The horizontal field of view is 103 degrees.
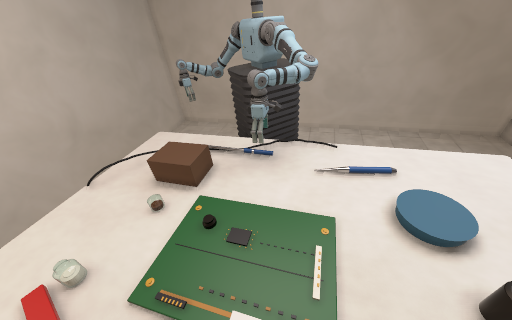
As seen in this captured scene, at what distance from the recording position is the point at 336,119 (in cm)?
256.9

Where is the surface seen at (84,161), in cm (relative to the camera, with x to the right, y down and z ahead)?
(-160.2, 1.4, 191.4)

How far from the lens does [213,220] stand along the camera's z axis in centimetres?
64.2

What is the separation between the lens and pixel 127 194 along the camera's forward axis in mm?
825

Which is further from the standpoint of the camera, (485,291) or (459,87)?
(459,87)

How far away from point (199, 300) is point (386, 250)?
1.621ft

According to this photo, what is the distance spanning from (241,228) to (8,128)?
1.905m

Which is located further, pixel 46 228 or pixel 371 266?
pixel 46 228

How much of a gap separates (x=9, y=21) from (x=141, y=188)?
1675 mm

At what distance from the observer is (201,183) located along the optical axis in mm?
839

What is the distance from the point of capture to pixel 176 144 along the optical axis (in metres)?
0.898

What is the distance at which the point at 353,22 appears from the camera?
197.4 centimetres

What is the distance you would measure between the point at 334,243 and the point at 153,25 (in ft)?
10.115

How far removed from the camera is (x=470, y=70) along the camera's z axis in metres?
1.935

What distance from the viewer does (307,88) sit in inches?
96.48

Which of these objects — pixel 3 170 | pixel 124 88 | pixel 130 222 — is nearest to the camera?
pixel 130 222

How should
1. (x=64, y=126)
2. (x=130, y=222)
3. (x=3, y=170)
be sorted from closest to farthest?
(x=130, y=222) → (x=3, y=170) → (x=64, y=126)

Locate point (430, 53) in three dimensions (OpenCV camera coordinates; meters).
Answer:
(1.657, -1.011, 1.946)

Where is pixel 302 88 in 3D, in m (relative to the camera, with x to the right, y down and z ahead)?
(0.560, -0.861, 2.467)

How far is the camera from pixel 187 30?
8.052 ft

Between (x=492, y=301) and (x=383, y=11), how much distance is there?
230.4 centimetres

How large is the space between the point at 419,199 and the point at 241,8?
2.404m

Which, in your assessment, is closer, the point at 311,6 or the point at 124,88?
the point at 311,6
